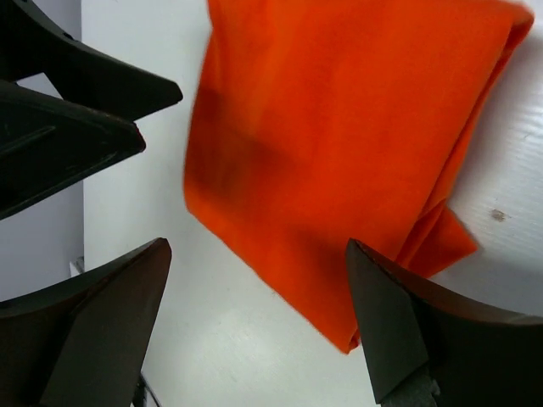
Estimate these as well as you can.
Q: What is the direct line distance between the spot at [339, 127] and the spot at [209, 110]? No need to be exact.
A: The distance is about 5 inches.
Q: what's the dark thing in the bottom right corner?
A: it looks like one of the gripper's black fingers.
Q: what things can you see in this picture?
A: there's a folded orange-red cloth, a white tabletop, and some black gripper parts around the edges.
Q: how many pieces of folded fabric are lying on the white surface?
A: there's just one.
